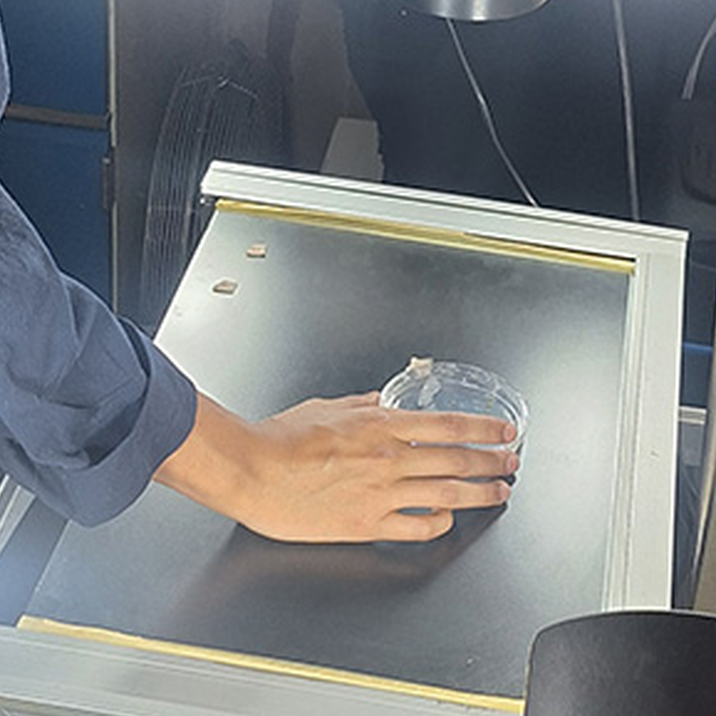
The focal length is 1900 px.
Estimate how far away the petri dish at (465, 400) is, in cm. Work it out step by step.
Opposite edges: (383, 385), (526, 431)
Real size ≈ 9.6 cm
Size in pixels = √((526 − 383)² + (431 − 385)²) = 150 px
Depth = focal length × real size / size in pixels = 1900 × 9.6 / 150 = 121.6 cm
